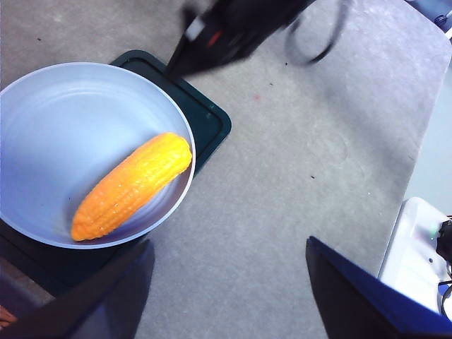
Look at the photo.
Ignoring left-right and up-down, how far ahead of the fingers along the approach axis is the corn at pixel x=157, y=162?
17.6 cm.
is the corn on the gripper's right side
(yes/no)
No.
